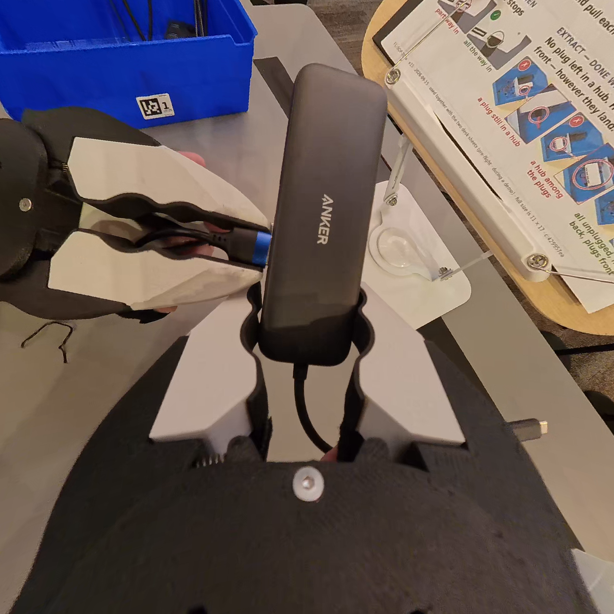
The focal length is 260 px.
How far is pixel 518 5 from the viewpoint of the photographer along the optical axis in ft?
0.619

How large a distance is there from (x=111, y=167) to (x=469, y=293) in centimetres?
42.4

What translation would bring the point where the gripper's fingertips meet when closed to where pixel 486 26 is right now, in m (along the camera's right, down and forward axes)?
(0.138, -0.202, 0.046)

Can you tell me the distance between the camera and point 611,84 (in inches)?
6.67

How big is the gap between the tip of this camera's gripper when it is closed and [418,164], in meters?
0.423

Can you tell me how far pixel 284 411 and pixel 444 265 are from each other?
1.013 ft

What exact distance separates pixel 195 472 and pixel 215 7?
591 millimetres

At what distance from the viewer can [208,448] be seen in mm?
63

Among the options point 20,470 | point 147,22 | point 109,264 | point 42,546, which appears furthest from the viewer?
point 147,22

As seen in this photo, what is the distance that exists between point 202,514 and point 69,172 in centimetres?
14.3

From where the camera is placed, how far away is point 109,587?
0.124 feet

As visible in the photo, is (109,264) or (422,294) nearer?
(109,264)

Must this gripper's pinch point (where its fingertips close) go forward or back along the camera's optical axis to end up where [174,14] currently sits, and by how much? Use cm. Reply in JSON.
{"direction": "forward", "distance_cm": 25.7}

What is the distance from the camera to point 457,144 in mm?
211

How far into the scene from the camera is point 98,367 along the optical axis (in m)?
0.269

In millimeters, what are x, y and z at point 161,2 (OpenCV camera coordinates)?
(-222, -466, 394)

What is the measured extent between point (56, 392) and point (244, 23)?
19.04 inches

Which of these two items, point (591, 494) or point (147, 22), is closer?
point (591, 494)

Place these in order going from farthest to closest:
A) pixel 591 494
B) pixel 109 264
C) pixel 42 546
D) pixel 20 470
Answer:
pixel 591 494 > pixel 20 470 > pixel 109 264 > pixel 42 546

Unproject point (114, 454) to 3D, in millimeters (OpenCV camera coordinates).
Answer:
(-43, 33, 58)

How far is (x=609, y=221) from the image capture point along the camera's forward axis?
6.84 inches

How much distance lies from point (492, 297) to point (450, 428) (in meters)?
0.410

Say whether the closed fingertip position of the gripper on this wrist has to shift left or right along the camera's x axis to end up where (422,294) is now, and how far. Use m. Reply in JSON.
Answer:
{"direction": "right", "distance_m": 0.163}

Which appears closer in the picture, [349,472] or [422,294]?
[349,472]

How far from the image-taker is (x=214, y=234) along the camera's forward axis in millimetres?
108

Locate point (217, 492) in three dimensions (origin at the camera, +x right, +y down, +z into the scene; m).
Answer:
(-0.017, 0.035, 0.048)

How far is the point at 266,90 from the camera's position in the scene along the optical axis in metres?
0.436
